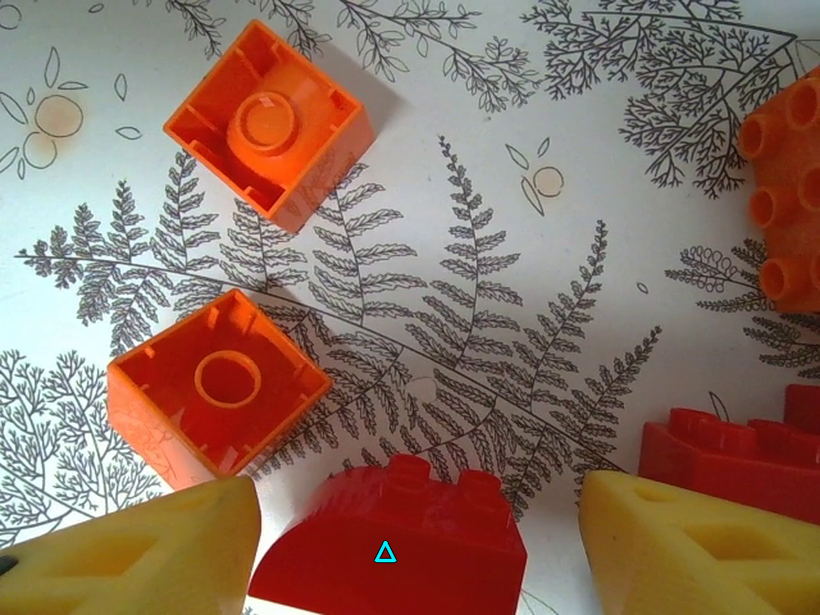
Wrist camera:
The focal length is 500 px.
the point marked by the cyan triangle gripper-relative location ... Left: 6 millimetres, down: 4 millimetres and back: 8 millimetres
